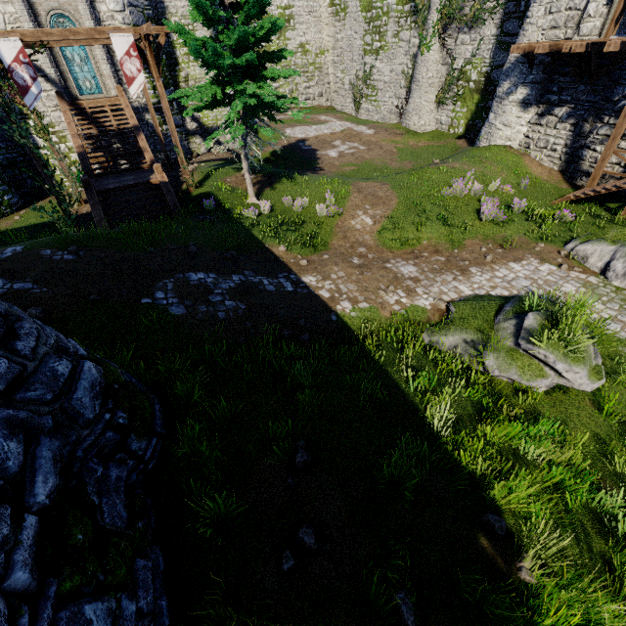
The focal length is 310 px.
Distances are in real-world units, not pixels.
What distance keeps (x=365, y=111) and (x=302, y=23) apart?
36.3 ft

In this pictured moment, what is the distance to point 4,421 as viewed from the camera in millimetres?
3205

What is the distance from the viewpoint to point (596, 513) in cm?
530

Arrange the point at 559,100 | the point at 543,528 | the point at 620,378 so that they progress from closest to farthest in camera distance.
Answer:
the point at 543,528, the point at 620,378, the point at 559,100

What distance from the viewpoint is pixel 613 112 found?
15352 mm

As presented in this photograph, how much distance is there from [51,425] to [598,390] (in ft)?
35.7

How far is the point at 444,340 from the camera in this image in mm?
8992

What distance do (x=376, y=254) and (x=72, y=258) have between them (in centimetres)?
1029

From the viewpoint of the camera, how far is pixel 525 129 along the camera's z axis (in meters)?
19.0

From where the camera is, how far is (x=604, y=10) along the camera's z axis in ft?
49.0

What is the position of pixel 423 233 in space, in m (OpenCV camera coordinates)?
(4.88, -3.54, 13.88)

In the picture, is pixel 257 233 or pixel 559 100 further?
pixel 559 100

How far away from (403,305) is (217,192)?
11.8m

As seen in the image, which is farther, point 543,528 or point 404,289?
point 404,289

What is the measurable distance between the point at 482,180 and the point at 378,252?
912cm

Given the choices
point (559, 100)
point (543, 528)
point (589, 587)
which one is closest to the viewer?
point (589, 587)

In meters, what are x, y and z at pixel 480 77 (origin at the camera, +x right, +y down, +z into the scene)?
(12.28, -17.23, 22.92)

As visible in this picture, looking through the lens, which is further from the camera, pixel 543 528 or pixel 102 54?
pixel 102 54

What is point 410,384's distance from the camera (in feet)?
24.0

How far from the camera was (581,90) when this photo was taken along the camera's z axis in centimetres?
1648

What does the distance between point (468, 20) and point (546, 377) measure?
90.0 ft

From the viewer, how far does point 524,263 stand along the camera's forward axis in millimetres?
12148

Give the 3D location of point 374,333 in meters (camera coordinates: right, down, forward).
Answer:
(1.87, 0.61, 9.59)
